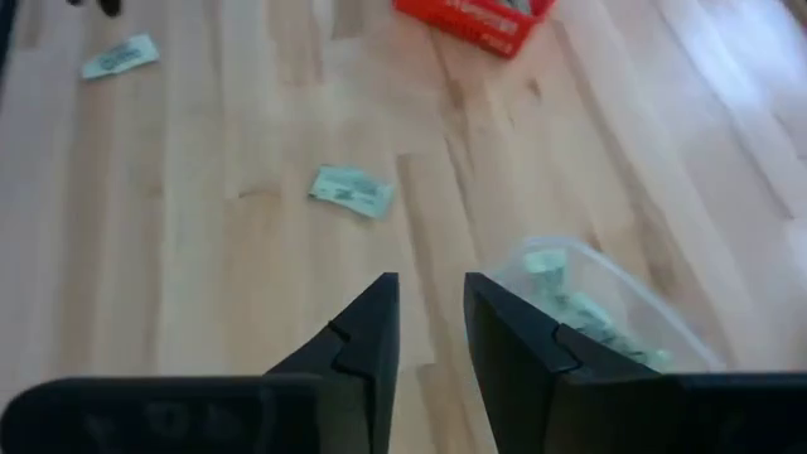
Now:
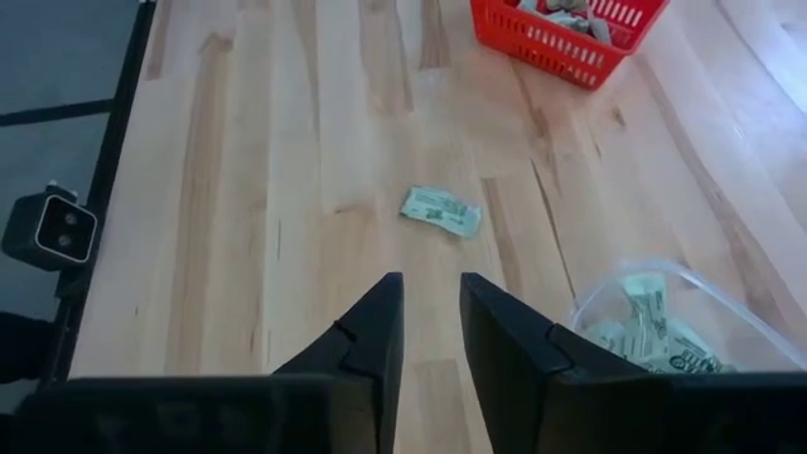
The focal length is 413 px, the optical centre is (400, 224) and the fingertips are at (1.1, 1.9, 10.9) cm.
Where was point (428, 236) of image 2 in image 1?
[336, 218]
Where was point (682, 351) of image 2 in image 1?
[584, 323]
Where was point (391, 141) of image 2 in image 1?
[300, 117]
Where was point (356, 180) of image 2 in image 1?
[262, 161]
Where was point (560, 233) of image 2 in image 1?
[472, 212]
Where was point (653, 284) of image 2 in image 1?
[555, 260]
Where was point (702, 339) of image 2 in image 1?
[604, 312]
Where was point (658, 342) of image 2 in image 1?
[560, 315]
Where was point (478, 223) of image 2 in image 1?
[389, 202]
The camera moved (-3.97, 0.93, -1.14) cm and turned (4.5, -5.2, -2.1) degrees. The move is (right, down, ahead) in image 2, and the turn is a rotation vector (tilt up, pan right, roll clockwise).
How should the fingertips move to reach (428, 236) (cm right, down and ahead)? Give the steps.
Same point in image 1: (336, 218)
Lens distortion: small
With the camera's turn undone = (336, 218) rotated by (-4.5, 5.2, 2.1) degrees = (374, 249)
Shift in x = 374 - 428 = -54 px
Pixels from centre = 374 - 400 = -26 px
Depth = (focal length × move right - pixels from centre × move ahead) / shift = (413 × (-3.97) - (-26) × (-1.14)) / (-54) = (-1639.61 - 29.64) / (-54) = -1669.25 / (-54) = 30.9 cm
Right of the camera = (x - centre x) × depth / focal length = (428 - 400) × 30.9 / 413 = 2.1 cm
Down from the camera = (y - centre y) × depth / focal length = (236 - 224) × 30.9 / 413 = 0.9 cm
Offset = (right, down, depth) - fingertips = (2.1, 0.9, 30.9) - (1.1, 1.9, 10.9) = (1.0, -1.0, 20.0) cm
Between the fingers? no
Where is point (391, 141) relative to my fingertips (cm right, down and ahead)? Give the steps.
Same point in image 1: (300, 117)
Lens distortion: small
With the camera's turn undone = (300, 117) rotated by (-4.5, 5.2, 2.1) degrees = (344, 150)
Shift in x = 344 - 391 = -47 px
Pixels from centre = 344 - 400 = -56 px
Depth = (focal length × move right - pixels from centre × move ahead) / shift = (413 × (-3.97) - (-56) × (-1.14)) / (-47) = (-1639.61 - 63.84) / (-47) = -1703.45 / (-47) = 36.2 cm
Right of the camera = (x - centre x) × depth / focal length = (391 - 400) × 36.2 / 413 = -0.8 cm
Down from the camera = (y - centre y) × depth / focal length = (141 - 224) × 36.2 / 413 = -7.3 cm
Offset = (right, down, depth) - fingertips = (-0.8, -7.3, 36.2) - (1.1, 1.9, 10.9) = (-1.9, -9.2, 25.3) cm
Between the fingers? no
